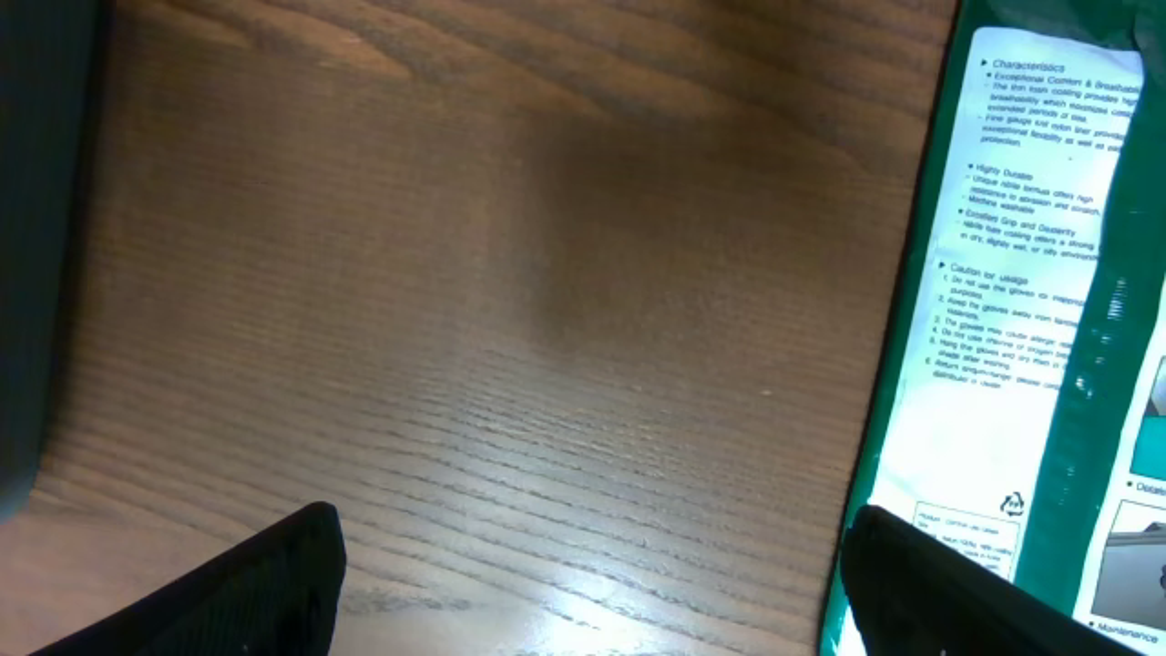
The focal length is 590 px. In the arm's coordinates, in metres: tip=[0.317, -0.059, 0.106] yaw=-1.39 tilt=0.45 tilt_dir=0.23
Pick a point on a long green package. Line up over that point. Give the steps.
Long green package: at (1013, 456)
Going straight down, the gripper lands at: (591, 423)
Error right in the image ≈ 0.137 m
Error up in the image ≈ -0.007 m
Image right, in the arm's axes = (cos(yaw), sin(yaw)) = (cos(-1.39), sin(-1.39)) = (0.180, -0.984)
Image up, in the arm's axes = (-sin(yaw), cos(yaw)) = (0.984, 0.180)
Move = error right × image right + error up × image up = 0.137 × (0.180, -0.984) + (-0.007) × (0.984, 0.180) = (0.018, -0.136) m
Goal = tip + move = (0.317, -0.059) + (0.018, -0.136) = (0.335, -0.195) m
Length of the move = √(0.018² + (-0.136)²) = 0.137 m
Lined up before moving (within 0.02 m)? 0.137 ≥ 0.02, so no
